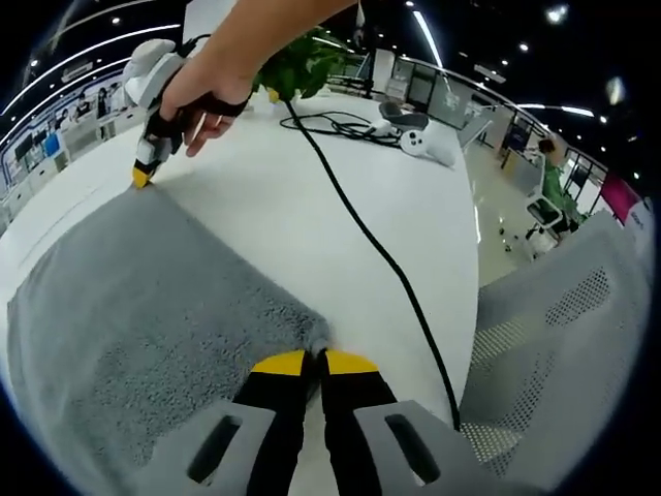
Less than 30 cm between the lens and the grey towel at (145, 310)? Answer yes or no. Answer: Yes.
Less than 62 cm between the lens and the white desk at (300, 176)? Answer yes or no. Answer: Yes.
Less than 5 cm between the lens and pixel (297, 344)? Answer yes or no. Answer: No.
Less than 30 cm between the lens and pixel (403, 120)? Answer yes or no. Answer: No.
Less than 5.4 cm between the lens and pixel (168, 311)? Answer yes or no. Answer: No.
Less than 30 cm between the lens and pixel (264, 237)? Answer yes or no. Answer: Yes.
